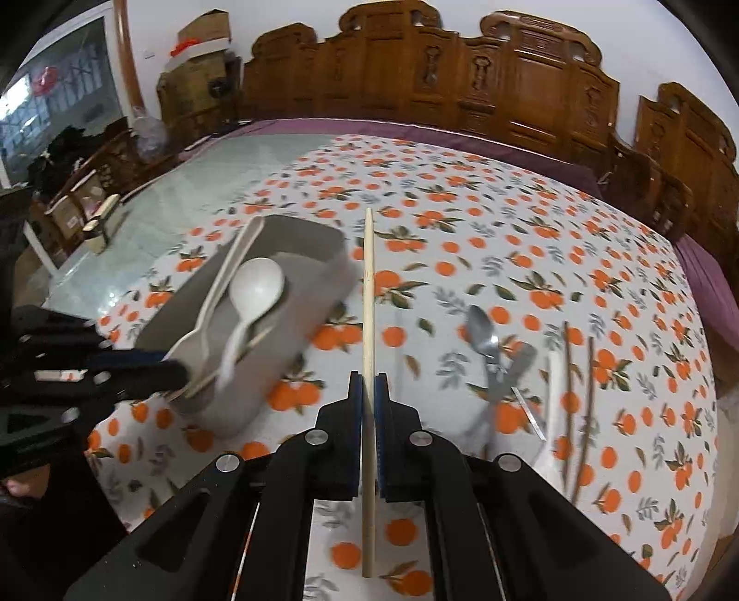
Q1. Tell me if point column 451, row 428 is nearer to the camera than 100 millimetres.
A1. No.

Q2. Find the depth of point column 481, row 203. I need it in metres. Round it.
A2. Estimated at 0.38 metres.

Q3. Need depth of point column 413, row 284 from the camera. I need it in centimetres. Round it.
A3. It's about 28 centimetres away.

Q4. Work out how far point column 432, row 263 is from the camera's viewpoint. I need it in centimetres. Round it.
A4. Its depth is about 30 centimetres.

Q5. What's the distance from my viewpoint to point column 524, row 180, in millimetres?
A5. Close to 442 millimetres.

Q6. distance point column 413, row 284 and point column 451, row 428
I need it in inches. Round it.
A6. They're about 6 inches apart.

